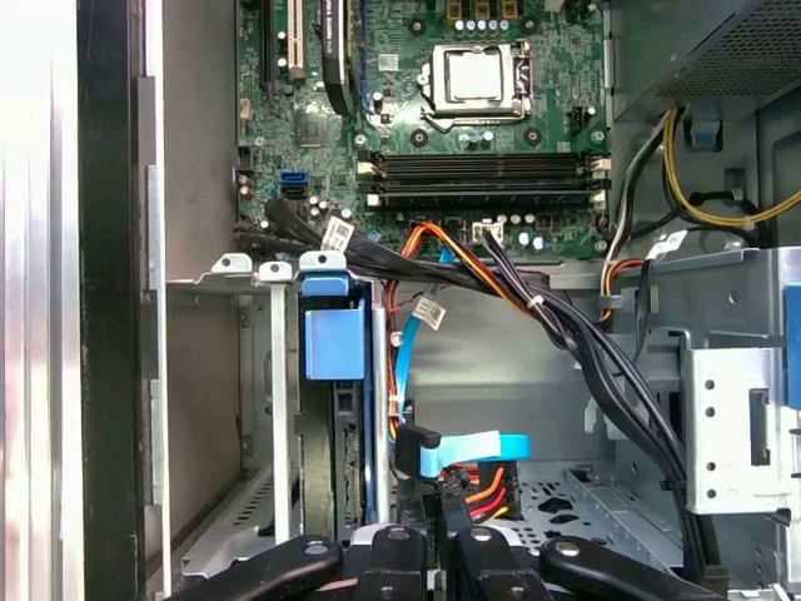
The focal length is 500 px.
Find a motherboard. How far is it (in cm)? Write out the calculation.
Position in the image: (393, 115)
Edge pixels: (239, 130), (606, 130)
Size in pixels = 606 - 239 = 367 px
Physical size ~ 24.4 cm
Distance = focal length * physical size / size in pixels = 500 * 24.4 / 367 = 33.2 cm
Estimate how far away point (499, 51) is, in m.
0.324
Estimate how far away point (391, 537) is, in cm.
11.3
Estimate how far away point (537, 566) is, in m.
0.105
